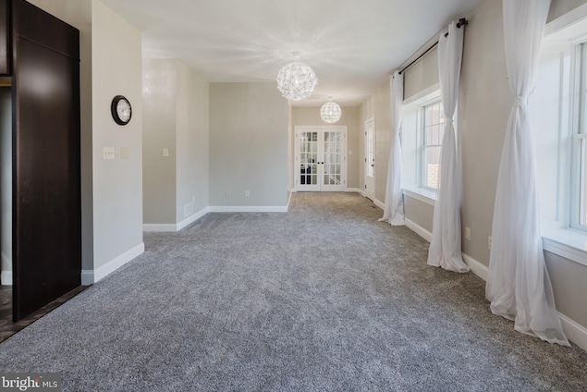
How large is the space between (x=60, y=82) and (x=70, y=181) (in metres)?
0.81

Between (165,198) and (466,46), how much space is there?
4.40 meters

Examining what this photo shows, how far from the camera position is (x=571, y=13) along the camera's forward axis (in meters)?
2.03

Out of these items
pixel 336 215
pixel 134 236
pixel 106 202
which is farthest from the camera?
pixel 336 215

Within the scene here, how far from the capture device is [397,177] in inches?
223

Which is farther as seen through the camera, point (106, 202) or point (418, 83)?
point (418, 83)

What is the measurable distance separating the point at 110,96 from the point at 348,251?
2996 millimetres

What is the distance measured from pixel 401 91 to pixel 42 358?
5.60 meters

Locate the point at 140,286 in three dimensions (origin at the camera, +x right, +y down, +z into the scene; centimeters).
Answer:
(-133, 78, 291)

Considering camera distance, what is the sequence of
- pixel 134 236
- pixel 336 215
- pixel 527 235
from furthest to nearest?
1. pixel 336 215
2. pixel 134 236
3. pixel 527 235

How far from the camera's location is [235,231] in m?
5.07

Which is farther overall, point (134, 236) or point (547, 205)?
point (134, 236)

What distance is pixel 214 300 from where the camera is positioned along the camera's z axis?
260 cm

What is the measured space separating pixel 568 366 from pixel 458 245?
1.74 metres

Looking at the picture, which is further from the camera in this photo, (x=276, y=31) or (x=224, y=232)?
(x=224, y=232)

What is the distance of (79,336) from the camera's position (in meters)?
2.06

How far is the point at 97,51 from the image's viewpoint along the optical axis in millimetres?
3011

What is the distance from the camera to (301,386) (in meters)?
1.58

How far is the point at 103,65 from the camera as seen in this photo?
3111 millimetres

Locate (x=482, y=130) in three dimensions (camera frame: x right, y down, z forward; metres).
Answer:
(1.76, -0.61, 3.12)

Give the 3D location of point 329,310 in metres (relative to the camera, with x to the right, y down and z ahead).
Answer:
(0.26, 0.83, 2.43)

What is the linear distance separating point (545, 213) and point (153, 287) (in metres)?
3.14

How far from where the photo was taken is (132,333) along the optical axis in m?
2.09
